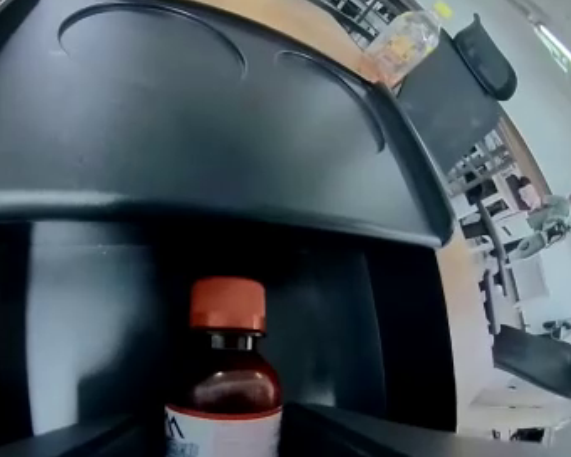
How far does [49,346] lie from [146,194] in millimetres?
77

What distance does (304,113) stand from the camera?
5.01 inches

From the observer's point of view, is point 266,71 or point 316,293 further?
point 316,293

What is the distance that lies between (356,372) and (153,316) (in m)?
0.14

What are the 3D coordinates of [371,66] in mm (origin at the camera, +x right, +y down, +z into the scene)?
(166, -294, 449)

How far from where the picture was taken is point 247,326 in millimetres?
75

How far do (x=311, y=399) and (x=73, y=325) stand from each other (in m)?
0.14

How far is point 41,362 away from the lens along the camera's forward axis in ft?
0.20

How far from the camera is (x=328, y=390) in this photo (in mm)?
143

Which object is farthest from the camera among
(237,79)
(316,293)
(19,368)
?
(316,293)

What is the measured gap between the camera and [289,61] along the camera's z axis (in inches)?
5.74

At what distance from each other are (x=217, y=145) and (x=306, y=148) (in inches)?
1.73

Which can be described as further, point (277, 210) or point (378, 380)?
point (378, 380)

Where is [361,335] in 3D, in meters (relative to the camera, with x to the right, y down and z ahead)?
(0.058, 0.075, 0.177)

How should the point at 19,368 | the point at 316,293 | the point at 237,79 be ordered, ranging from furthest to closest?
the point at 316,293, the point at 237,79, the point at 19,368

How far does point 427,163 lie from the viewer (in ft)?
0.57

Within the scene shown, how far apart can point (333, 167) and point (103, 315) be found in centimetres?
12.2

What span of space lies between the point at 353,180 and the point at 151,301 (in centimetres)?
11.0

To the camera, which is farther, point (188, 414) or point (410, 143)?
point (410, 143)

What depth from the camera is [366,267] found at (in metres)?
0.20

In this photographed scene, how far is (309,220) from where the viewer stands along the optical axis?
3.90 inches

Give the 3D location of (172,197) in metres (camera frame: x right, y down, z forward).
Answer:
(-0.032, -0.010, 0.068)

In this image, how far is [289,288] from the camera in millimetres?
152
